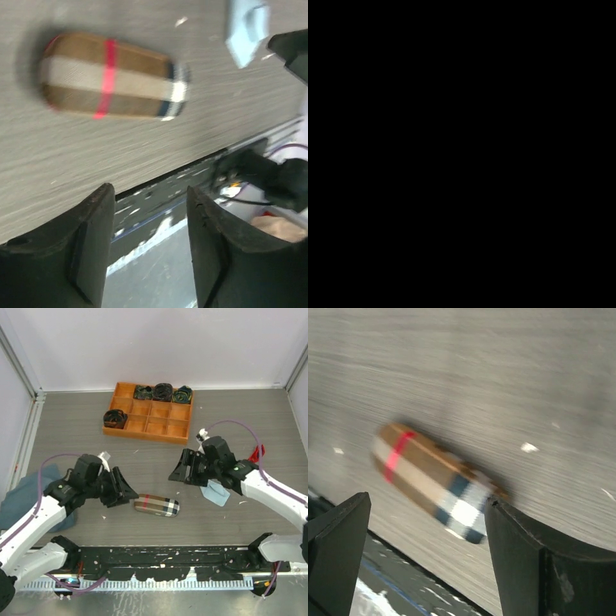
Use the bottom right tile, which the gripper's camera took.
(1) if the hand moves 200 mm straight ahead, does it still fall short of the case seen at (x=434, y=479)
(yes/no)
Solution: No.
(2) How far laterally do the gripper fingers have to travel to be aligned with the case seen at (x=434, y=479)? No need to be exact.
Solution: Right: 7 mm.
